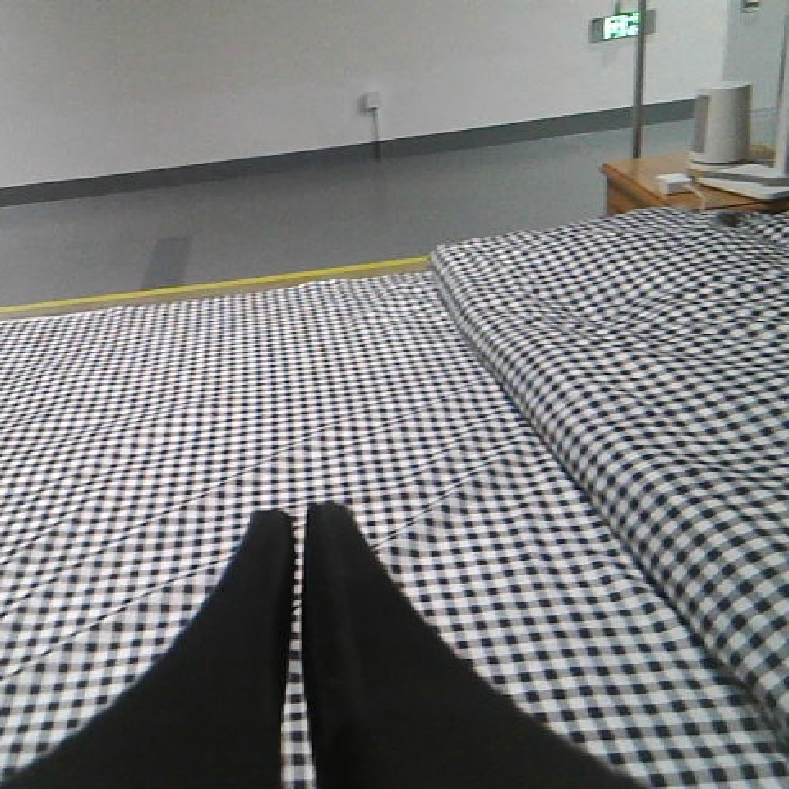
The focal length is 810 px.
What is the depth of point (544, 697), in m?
0.640
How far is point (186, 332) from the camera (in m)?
1.410
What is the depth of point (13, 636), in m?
0.772
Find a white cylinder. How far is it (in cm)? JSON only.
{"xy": [724, 102], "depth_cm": 183.8}
